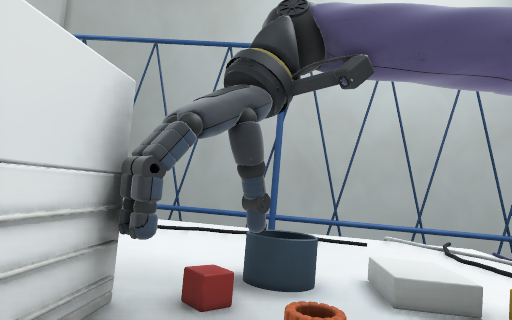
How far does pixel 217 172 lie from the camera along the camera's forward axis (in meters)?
1.956

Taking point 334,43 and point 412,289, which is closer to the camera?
point 412,289

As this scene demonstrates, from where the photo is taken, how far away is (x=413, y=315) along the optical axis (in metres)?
0.291

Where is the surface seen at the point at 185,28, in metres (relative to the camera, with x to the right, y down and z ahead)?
(-0.387, -0.722, 2.038)

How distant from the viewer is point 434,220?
184.3cm

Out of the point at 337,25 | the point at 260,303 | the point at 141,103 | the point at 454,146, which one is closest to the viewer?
the point at 260,303

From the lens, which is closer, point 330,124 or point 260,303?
point 260,303

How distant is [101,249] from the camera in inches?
9.48

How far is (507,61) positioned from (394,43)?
83 millimetres

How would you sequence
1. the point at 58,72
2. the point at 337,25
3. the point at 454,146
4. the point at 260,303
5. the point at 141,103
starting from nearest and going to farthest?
1. the point at 58,72
2. the point at 260,303
3. the point at 337,25
4. the point at 454,146
5. the point at 141,103

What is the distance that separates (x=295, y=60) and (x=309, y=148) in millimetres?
1621

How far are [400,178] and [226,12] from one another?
4.181 ft

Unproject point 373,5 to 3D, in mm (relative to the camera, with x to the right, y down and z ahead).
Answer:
(101, -133, 320)

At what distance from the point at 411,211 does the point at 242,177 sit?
1.761 metres

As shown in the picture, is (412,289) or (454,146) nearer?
(412,289)

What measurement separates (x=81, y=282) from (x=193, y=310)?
7.9 cm

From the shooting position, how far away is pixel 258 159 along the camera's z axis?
292 millimetres

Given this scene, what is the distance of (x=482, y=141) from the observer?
1856 mm

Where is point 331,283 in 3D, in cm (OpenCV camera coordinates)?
(7.6, 12.4, 37.3)

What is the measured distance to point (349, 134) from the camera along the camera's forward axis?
1.914 m

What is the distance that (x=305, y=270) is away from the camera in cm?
33.5

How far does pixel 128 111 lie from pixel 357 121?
5.808 ft

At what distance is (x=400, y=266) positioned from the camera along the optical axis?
0.355 metres
